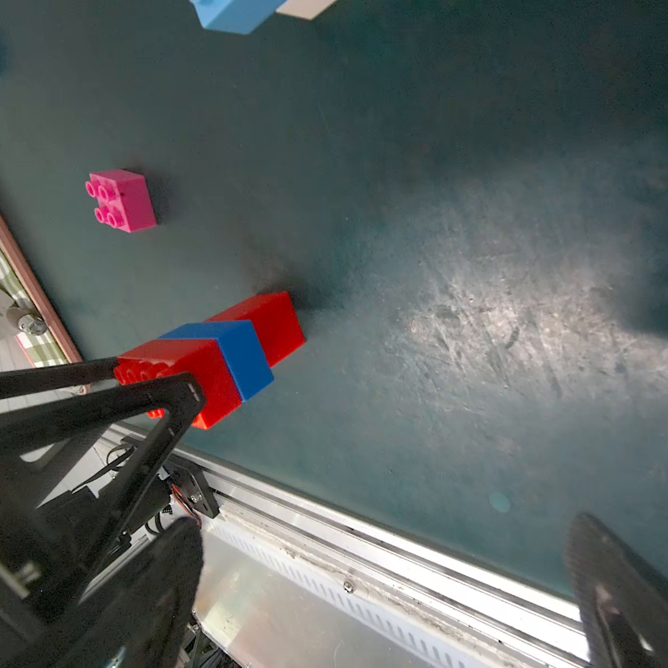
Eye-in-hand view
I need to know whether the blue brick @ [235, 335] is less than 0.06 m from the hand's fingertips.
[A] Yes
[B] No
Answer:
B
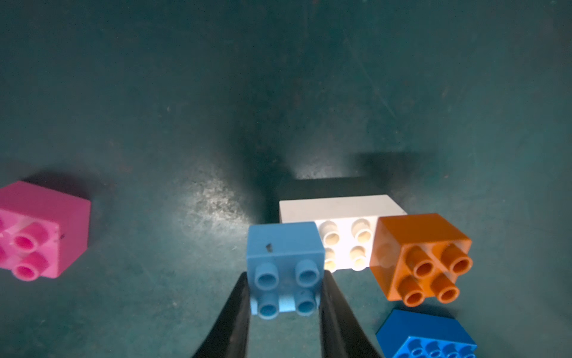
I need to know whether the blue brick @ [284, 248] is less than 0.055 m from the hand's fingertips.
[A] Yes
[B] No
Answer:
A
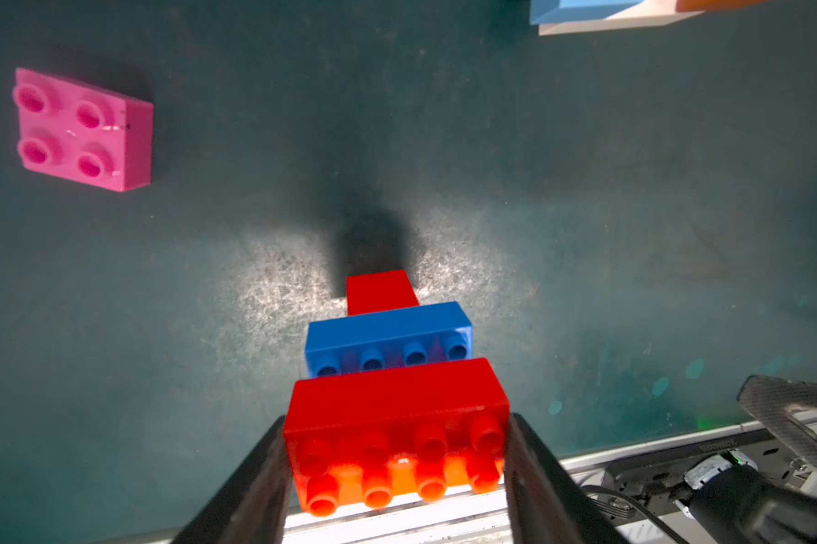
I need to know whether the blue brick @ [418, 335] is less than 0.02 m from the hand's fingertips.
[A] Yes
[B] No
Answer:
B
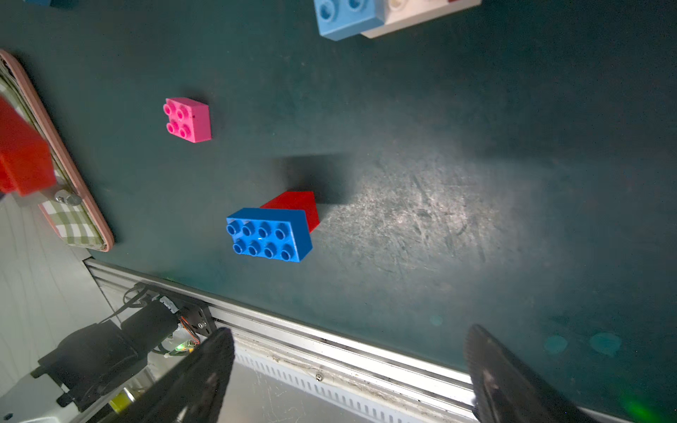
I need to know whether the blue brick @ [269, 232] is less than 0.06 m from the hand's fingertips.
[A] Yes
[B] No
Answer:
B
